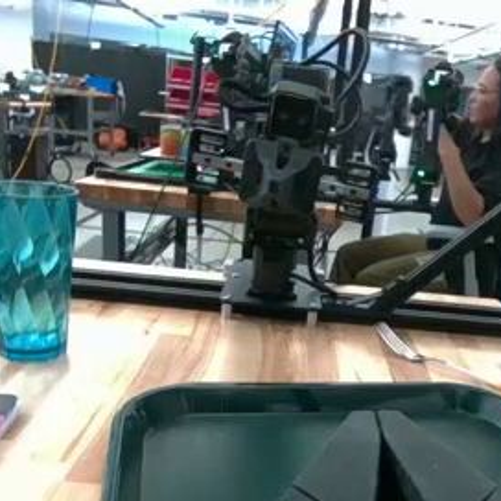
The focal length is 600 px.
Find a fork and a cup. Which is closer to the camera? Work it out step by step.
Fork: pixel (393, 341), depth ≈ 72.9 cm
Cup: pixel (24, 210), depth ≈ 52.1 cm
Compare the depths: 52.1 < 72.9
Closer: cup
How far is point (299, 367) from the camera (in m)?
0.631
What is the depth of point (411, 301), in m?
0.824
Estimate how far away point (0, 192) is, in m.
0.524
